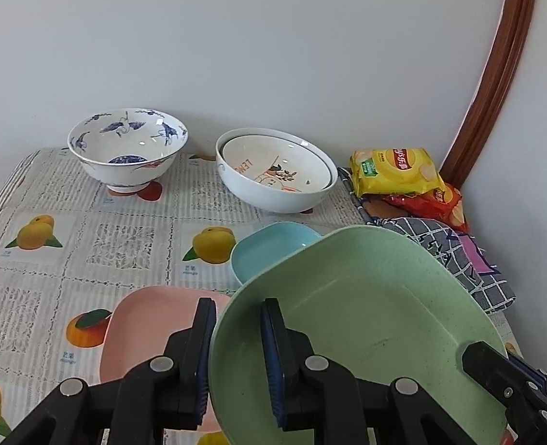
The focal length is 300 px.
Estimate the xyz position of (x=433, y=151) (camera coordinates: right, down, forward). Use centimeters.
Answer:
(42.2, -18.5, 68.0)

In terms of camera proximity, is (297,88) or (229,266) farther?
(297,88)

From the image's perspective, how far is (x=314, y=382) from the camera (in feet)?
0.237

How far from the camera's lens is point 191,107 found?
48.3 cm

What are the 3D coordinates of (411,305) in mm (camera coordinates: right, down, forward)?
(81, 46, 154)

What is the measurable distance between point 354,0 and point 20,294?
0.670m

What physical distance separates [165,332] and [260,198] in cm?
21.6

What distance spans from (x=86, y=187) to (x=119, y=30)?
10.46 inches

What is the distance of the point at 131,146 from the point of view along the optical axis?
1.471ft

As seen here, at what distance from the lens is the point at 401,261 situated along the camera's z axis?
159mm

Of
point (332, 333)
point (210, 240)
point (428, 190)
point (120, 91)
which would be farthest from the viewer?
point (428, 190)

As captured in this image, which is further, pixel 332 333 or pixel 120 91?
pixel 120 91

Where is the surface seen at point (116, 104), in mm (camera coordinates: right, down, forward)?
(-267, -210, 438)

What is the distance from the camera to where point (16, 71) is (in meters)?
0.325

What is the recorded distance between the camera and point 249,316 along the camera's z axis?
116 millimetres

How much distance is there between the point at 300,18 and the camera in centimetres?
42.2

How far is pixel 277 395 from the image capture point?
72 mm

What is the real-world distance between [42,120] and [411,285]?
23.65 inches

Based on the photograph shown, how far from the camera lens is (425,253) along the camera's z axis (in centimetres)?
15.4

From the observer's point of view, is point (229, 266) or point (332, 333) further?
point (229, 266)

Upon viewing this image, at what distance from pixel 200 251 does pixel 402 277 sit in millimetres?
256

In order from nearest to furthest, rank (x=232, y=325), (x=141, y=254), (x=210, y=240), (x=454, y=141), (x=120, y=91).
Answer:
(x=232, y=325) < (x=141, y=254) < (x=210, y=240) < (x=120, y=91) < (x=454, y=141)

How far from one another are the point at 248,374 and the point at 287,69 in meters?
0.502
